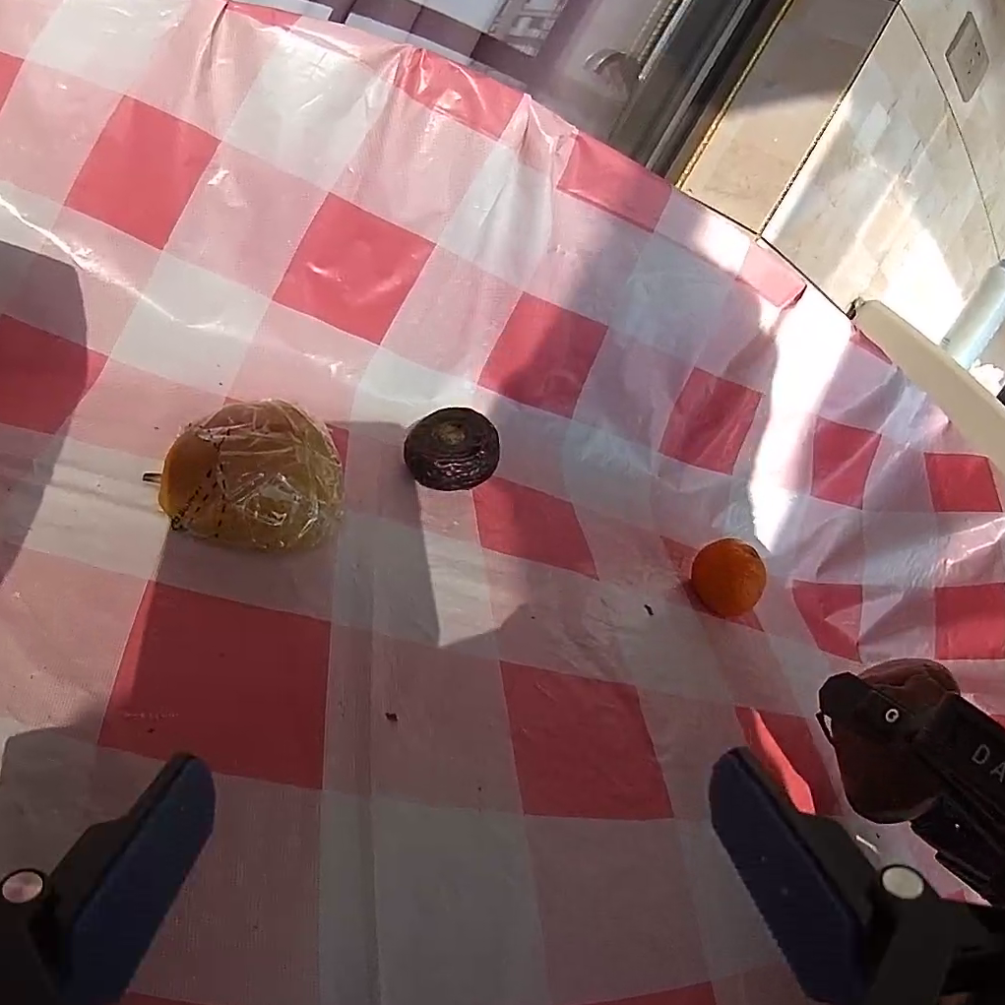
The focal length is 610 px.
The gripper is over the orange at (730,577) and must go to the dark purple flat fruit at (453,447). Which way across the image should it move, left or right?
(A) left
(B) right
(A) left

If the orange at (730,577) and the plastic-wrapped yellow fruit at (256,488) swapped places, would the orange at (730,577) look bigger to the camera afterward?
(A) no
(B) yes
(B) yes

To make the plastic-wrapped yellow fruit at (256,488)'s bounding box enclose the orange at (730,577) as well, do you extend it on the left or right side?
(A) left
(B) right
(B) right

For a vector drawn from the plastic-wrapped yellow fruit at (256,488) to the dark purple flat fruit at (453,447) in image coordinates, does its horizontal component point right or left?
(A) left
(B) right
(B) right

